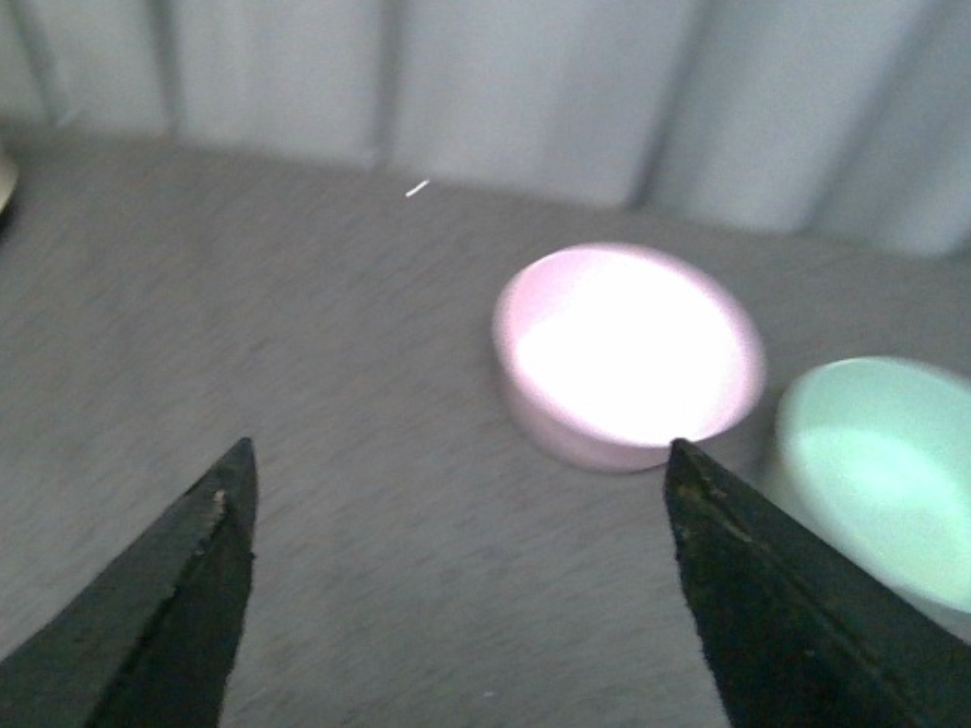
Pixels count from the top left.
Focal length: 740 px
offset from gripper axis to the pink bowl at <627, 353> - right by 0.121 m; down by 0.159 m
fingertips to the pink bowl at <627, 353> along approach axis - 0.254 m
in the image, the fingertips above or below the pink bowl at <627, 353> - below
